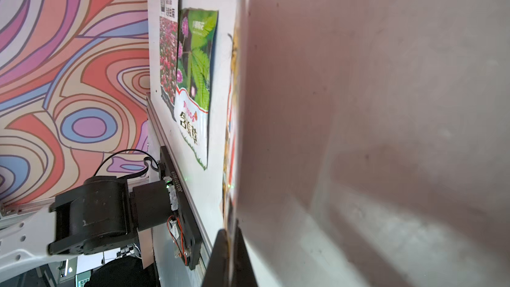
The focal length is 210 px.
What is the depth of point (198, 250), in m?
0.264
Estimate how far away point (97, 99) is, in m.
0.517
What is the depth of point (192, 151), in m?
0.254
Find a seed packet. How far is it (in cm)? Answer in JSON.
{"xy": [197, 20], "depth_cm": 19.5}
